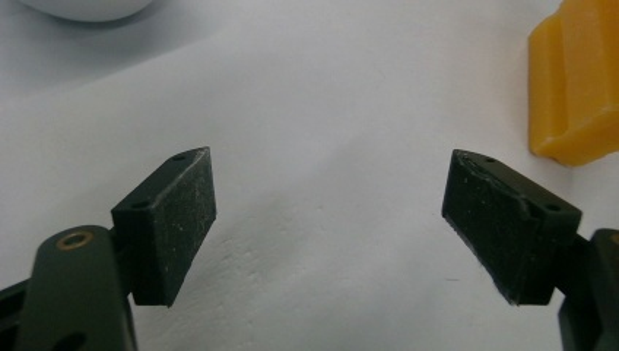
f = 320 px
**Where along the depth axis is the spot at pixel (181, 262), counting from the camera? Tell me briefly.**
It's roughly 8.3 cm from the lens.

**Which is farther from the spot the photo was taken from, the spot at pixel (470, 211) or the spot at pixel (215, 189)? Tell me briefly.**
the spot at pixel (215, 189)

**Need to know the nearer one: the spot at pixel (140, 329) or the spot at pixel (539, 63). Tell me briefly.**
It looks like the spot at pixel (140, 329) is nearer.

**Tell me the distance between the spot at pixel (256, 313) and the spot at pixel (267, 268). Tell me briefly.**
Estimated: 1.8 cm.

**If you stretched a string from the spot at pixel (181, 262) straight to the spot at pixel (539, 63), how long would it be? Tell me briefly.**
Somewhere around 23.9 cm.

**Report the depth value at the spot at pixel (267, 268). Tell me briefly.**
About 13.2 cm.

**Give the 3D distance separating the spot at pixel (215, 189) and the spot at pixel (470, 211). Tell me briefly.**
Roughly 10.3 cm.

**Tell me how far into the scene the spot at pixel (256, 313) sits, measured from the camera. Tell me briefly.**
Somewhere near 12.4 cm.

